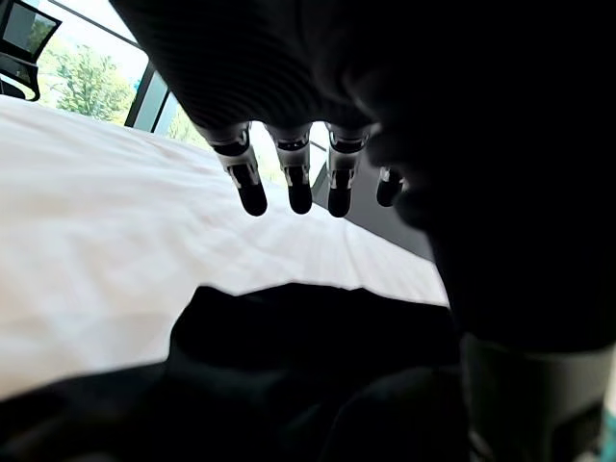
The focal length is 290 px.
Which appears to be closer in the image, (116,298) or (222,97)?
(222,97)

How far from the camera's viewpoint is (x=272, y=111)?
0.312 feet

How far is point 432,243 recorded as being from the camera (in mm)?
66

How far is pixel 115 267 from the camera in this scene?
216 millimetres

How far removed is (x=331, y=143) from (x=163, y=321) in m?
0.156

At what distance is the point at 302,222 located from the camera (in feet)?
1.995

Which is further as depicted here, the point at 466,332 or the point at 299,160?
the point at 299,160

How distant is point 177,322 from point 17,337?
72 mm

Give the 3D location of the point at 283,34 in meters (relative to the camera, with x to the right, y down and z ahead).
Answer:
(-0.008, -0.049, 0.069)

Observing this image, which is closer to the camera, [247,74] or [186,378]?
[247,74]

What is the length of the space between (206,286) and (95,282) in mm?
70

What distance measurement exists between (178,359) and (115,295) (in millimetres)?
73

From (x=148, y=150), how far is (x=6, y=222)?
1.207 feet

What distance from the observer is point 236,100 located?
90 millimetres

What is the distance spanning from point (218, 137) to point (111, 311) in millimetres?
140

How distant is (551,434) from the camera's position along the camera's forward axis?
6.0 centimetres

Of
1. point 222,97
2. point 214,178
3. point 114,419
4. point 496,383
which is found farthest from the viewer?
point 214,178

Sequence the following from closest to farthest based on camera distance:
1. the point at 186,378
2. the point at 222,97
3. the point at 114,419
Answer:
1. the point at 222,97
2. the point at 114,419
3. the point at 186,378

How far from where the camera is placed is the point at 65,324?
0.158 m

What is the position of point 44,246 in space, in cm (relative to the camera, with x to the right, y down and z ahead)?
(-18.6, 0.4, 19.9)

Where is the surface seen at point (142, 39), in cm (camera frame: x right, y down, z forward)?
(-4.6, -5.3, 7.7)

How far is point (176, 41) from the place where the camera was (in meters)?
0.074

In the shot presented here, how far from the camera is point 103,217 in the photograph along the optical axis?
0.869 ft
